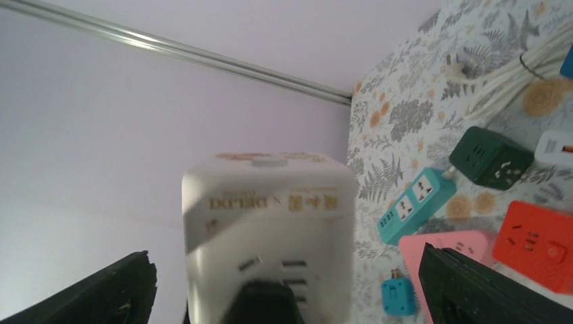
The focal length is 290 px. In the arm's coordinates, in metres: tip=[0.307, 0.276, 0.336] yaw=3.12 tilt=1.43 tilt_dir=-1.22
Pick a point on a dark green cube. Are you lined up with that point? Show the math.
Dark green cube: pixel (490, 158)
Where the gripper would land if it went straight down: (293, 267)
Offset right in the image ~ -0.059 m, after correcting for the viewing angle (in raw pixels, the point is right of the landing spot)
Offset up in the image ~ 0.190 m
Image right, in the arm's axes = (cos(yaw), sin(yaw)) = (cos(3.12), sin(3.12)) = (-1.000, 0.022)
Image up, in the arm's axes = (-sin(yaw), cos(yaw)) = (-0.022, -1.000)
Move = offset right * image right + offset up * image up = -0.059 * (-1.000, 0.022) + 0.190 * (-0.022, -1.000) = (0.055, -0.191) m
New position = tip + move = (0.307, 0.276) + (0.055, -0.191) = (0.362, 0.085) m
Distance to move = sqrt(0.055**2 + (-0.191)**2) = 0.199 m
Lined up (within 0.02 m)? 0.199 >= 0.02, so no
